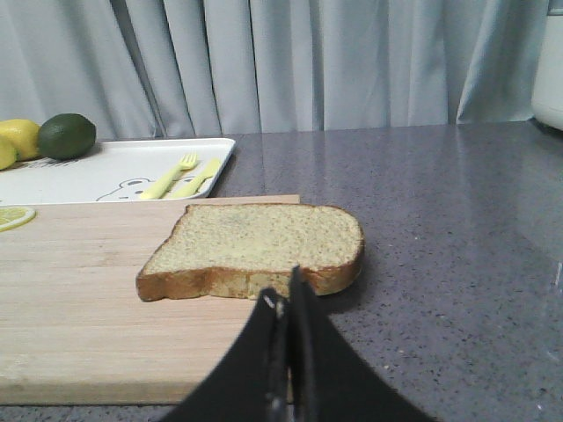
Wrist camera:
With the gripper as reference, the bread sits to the left.
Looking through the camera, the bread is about 290 mm away.
